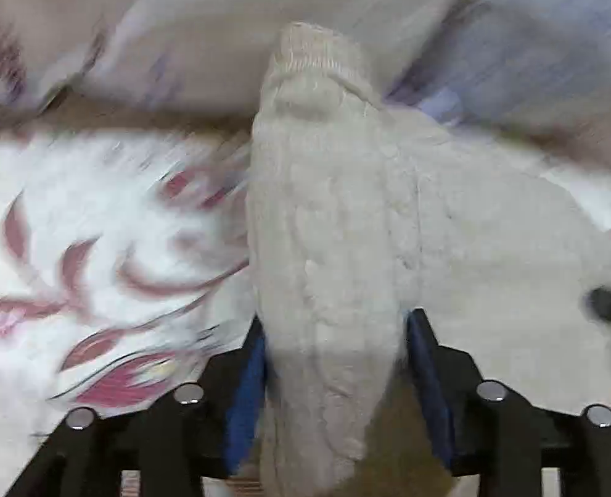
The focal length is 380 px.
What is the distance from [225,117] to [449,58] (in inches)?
6.03

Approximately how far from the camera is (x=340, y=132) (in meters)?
0.13

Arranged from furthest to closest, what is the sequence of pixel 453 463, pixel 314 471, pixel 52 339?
pixel 52 339 → pixel 314 471 → pixel 453 463

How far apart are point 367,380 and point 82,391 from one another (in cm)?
12.8

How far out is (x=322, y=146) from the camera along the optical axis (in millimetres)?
129

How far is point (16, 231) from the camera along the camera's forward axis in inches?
6.29

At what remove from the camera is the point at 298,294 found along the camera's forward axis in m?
0.12

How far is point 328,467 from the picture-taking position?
4.10 inches

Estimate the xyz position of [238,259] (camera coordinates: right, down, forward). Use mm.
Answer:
(-35, 6, 199)

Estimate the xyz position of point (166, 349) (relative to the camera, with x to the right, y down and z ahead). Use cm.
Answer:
(-6.6, 4.8, 16.6)

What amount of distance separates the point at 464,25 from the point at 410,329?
18.9 centimetres

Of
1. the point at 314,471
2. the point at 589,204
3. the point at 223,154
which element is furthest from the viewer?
the point at 589,204

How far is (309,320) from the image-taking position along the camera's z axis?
11.4 cm

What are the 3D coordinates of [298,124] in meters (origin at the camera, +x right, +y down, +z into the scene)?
(-0.003, -0.044, 0.131)

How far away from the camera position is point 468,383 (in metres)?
0.08

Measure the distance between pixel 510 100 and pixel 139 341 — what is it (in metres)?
0.29

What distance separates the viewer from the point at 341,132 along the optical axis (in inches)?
5.21

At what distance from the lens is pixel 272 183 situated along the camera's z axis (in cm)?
12.6

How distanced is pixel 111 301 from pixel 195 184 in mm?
82

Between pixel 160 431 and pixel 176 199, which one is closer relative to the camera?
pixel 160 431

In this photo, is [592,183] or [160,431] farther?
[592,183]

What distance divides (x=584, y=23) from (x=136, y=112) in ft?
1.02

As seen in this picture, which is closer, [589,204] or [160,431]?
[160,431]
